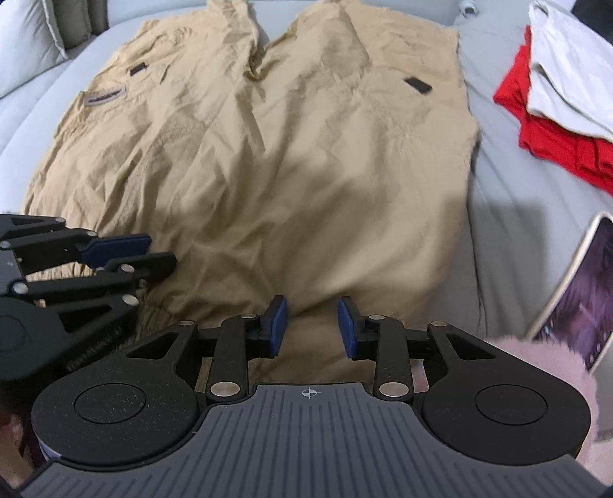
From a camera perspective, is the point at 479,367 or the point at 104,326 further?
the point at 104,326

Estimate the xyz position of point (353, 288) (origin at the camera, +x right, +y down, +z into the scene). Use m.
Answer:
(0.028, 0.021, 0.189)

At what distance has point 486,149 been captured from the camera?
235 mm

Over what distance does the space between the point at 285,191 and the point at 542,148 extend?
0.797 feet

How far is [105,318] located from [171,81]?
373mm

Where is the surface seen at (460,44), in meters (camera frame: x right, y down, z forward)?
(0.233, -0.333, 0.309)

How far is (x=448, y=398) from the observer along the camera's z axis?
54 millimetres

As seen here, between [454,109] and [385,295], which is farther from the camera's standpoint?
[454,109]

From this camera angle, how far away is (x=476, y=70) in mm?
274

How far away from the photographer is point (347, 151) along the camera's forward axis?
0.755ft

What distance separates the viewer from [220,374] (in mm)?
65

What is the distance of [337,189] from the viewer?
0.690 ft

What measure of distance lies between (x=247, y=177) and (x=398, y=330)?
17.3 centimetres

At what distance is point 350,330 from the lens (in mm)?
102

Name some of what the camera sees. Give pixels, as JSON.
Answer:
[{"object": "pillow", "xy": [27, 34]}, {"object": "fuzzy pink sleeve", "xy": [536, 356]}]

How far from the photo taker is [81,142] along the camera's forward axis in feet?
0.925

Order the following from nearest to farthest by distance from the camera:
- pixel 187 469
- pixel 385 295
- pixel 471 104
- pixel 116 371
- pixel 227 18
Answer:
pixel 187 469 → pixel 116 371 → pixel 385 295 → pixel 471 104 → pixel 227 18

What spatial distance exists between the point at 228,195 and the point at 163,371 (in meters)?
0.165
